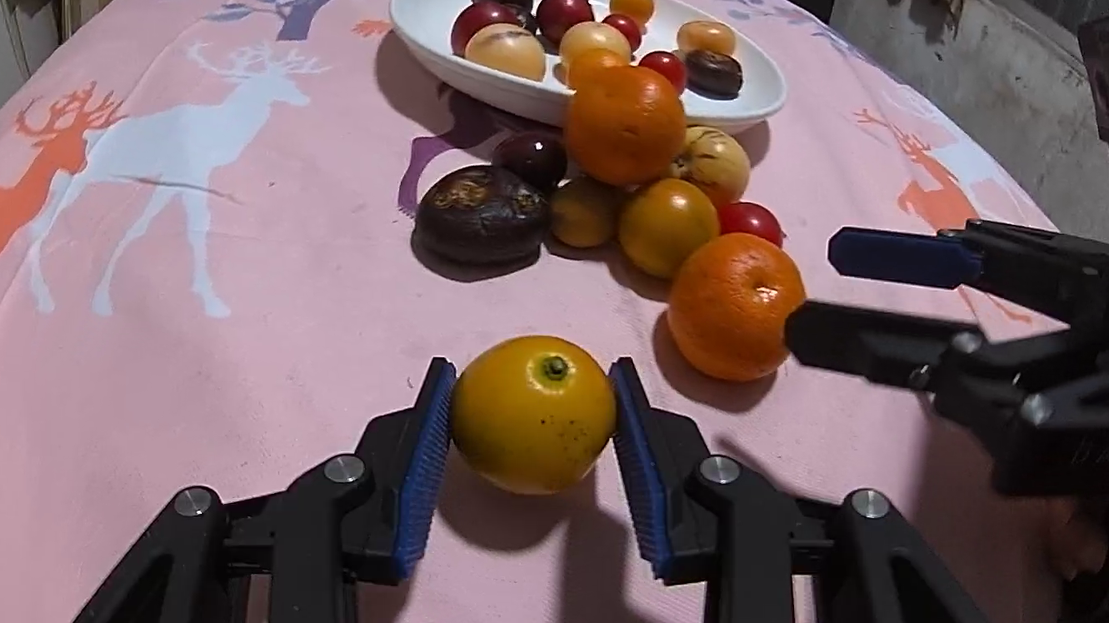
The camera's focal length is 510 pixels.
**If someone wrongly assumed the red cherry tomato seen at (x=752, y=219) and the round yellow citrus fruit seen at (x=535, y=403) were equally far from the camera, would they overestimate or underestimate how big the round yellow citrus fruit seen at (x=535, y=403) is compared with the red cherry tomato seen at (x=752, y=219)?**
overestimate

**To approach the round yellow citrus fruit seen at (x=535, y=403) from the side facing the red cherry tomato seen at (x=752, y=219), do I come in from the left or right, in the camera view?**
right

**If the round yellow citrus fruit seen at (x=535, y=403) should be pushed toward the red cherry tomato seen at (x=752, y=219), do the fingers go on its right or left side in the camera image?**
left

